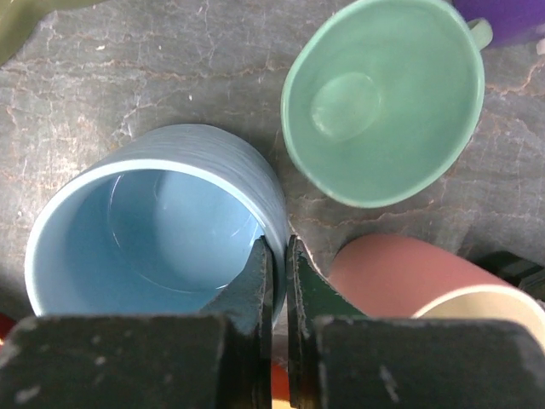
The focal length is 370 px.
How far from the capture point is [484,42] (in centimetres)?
16.6

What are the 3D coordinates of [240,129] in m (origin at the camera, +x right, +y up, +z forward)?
(-0.018, 0.042, 0.210)

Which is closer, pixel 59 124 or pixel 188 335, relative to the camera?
pixel 188 335

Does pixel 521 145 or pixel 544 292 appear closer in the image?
pixel 544 292

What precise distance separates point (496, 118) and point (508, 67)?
0.104 ft

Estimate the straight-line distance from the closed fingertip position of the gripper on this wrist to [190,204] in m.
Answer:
0.07

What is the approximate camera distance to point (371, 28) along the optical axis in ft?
0.55

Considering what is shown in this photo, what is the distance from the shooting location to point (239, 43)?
0.20 meters

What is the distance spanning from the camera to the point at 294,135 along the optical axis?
15.9 cm

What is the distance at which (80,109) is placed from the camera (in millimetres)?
197

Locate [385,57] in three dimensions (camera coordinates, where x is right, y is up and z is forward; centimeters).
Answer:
(5.9, 7.7, 19.1)

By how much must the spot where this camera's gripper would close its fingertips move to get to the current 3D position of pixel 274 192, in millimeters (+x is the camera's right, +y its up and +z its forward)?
(-3, 23, 20)

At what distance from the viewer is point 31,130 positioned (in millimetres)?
196

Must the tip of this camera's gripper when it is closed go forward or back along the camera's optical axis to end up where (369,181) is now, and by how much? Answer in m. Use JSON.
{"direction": "forward", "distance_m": 0.031}

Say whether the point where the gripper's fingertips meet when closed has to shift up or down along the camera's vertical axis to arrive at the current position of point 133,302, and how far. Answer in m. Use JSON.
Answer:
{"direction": "down", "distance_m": 0.029}

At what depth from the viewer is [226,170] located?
130 mm

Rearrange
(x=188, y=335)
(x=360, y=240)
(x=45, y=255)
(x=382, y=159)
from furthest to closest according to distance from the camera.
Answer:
1. (x=360, y=240)
2. (x=382, y=159)
3. (x=45, y=255)
4. (x=188, y=335)

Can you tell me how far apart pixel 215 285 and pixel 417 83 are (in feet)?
0.50

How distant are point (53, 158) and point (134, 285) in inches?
3.30

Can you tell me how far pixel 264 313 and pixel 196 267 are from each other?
12.7cm

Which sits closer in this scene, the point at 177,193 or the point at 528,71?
the point at 177,193

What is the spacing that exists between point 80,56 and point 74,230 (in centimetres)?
9.9

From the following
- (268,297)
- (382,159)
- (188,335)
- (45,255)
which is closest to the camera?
(188,335)

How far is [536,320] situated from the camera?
0.14m

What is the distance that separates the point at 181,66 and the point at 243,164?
84 mm

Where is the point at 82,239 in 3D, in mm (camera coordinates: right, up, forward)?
(-78, -14, 154)

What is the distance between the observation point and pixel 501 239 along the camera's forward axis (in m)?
0.25
